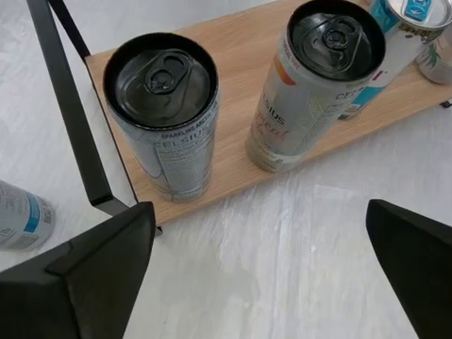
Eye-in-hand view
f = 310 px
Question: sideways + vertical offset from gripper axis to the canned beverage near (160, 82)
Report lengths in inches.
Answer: 1.8 in to the left, 1.7 in up

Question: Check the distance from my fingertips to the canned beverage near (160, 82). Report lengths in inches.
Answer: 3.3 in

